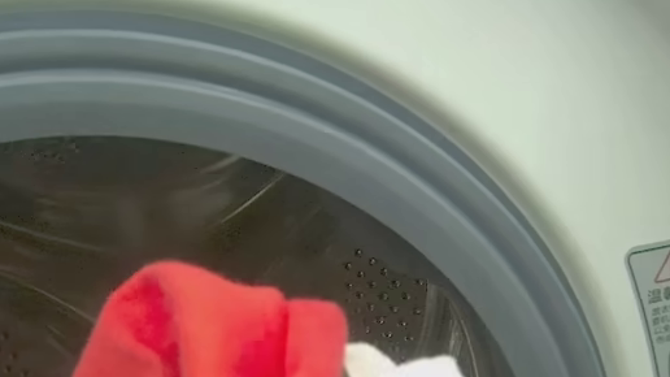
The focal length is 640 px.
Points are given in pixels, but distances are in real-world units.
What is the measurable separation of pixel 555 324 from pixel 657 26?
0.088 m

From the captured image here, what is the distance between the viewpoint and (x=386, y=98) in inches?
7.10

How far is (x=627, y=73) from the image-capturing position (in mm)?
186

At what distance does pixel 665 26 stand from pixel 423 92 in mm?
65

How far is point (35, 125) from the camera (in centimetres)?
16.1

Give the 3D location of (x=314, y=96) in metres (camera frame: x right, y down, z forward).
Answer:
(-0.006, -0.024, 0.172)

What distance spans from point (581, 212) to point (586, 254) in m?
0.013

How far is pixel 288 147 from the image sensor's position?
0.173 metres

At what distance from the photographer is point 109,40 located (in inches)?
6.27

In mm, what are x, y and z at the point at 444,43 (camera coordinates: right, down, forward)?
(29, -39, 179)

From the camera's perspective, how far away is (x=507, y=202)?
0.192m

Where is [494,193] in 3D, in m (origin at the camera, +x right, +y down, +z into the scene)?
(0.046, 0.002, 0.191)

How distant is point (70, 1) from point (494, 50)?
4.40 inches

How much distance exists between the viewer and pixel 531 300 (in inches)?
7.70

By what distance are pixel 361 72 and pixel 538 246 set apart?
0.075 m

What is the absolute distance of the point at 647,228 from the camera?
20.0 centimetres

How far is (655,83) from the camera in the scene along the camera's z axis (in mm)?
187
